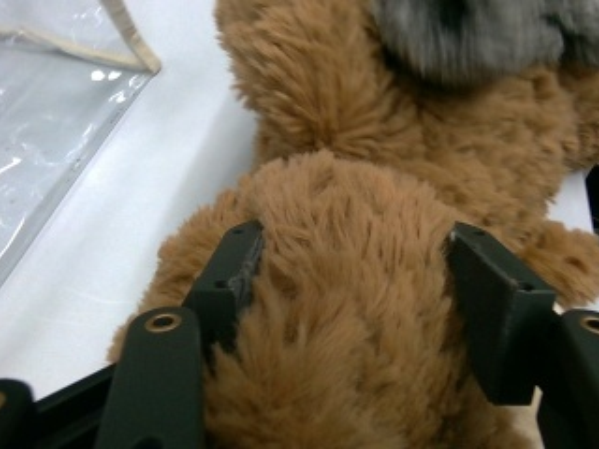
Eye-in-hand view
The depth of point x=40, y=201 exceeds that of point x=461, y=300 by 14.0cm.
Taking depth into account, point x=40, y=201 and point x=294, y=27 are 17.4cm apart.
Point x=517, y=47 appears at a camera distance of 13.4cm.
Weighing point x=294, y=27 against point x=307, y=274 for camera distance, the nearer is point x=307, y=274.
The distance between the lens and point x=476, y=348 is 8.2cm.
